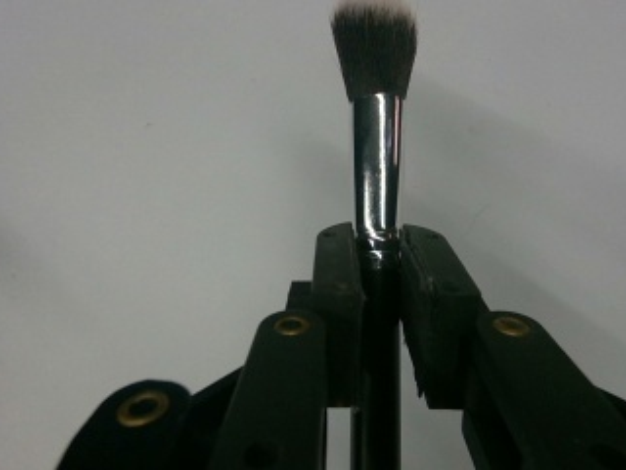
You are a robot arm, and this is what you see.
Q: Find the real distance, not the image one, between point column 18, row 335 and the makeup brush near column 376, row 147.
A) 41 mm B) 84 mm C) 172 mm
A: C
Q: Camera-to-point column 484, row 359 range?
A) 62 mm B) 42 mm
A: A
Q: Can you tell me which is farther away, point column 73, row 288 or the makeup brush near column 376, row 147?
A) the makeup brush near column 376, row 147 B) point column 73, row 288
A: B
